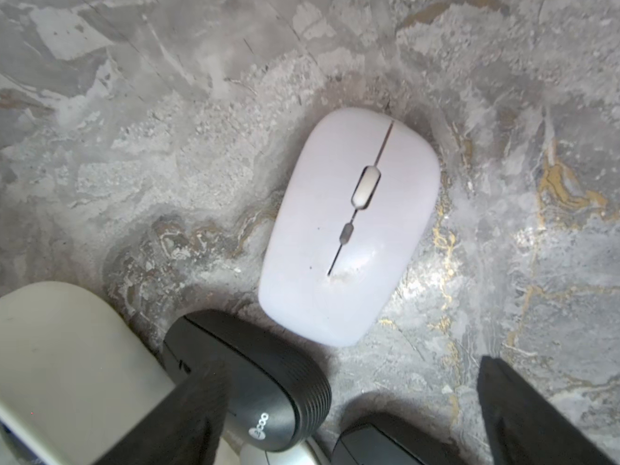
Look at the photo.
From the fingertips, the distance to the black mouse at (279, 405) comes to 85 millimetres.
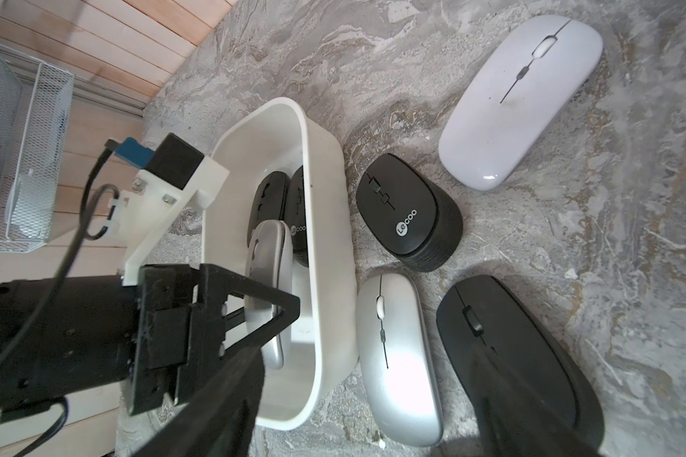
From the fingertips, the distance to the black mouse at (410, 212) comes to 118 millimetres.
